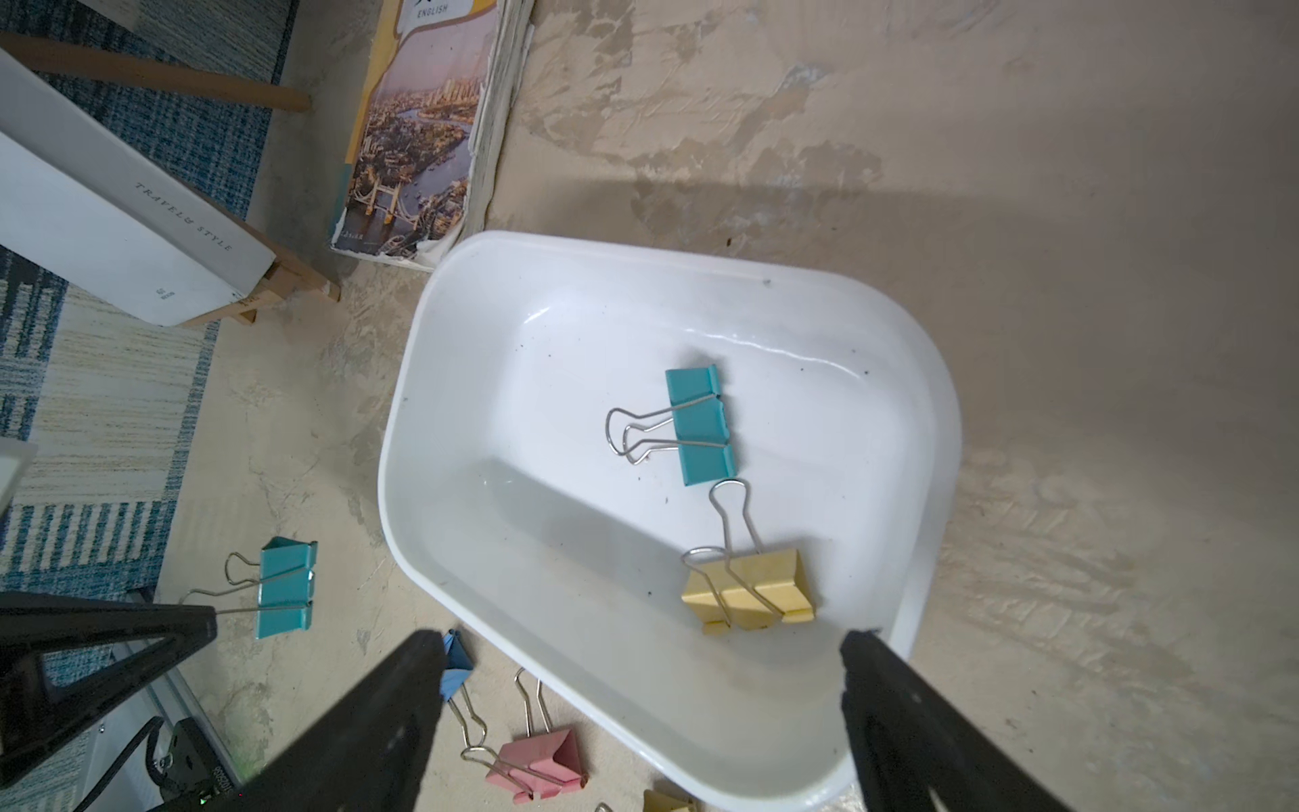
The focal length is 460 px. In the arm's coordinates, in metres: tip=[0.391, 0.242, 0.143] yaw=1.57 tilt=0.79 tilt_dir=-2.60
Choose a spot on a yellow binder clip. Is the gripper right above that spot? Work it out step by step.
Yellow binder clip: pixel (751, 590)
Going straight down, the gripper lands at: (763, 581)
Error right in the image ~ -0.005 m
Error up in the image ~ -0.003 m
Image right, in the arm's axes = (cos(yaw), sin(yaw)) = (cos(1.57), sin(1.57)) = (0.001, 1.000)
Image up, in the arm's axes = (-sin(yaw), cos(yaw)) = (-1.000, 0.001)
Move = error right * image right + error up * image up = -0.005 * (0.001, 1.000) + (-0.003) * (-1.000, 0.001) = (0.003, -0.005) m
Goal = tip + move = (0.391, 0.242) + (0.003, -0.005) = (0.394, 0.237) m
Distance to move = sqrt(0.003**2 + (-0.005)**2) = 0.006 m
Lined up (within 0.02 m)? 0.006 < 0.02, so yes
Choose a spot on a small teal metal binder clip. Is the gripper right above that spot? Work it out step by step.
Small teal metal binder clip: pixel (697, 413)
Going straight down, the gripper lands at: (763, 581)
Error right in the image ~ -0.031 m
Error up in the image ~ 0.069 m
Image right, in the arm's axes = (cos(yaw), sin(yaw)) = (cos(1.57), sin(1.57)) = (0.001, 1.000)
Image up, in the arm's axes = (-sin(yaw), cos(yaw)) = (-1.000, 0.001)
Move = error right * image right + error up * image up = -0.031 * (0.001, 1.000) + 0.069 * (-1.000, 0.001) = (-0.069, -0.031) m
Goal = tip + move = (0.391, 0.242) + (-0.069, -0.031) = (0.322, 0.211) m
Distance to move = sqrt((-0.069)**2 + (-0.031)**2) = 0.076 m
Lined up (within 0.02 m)? 0.076 >= 0.02, so no
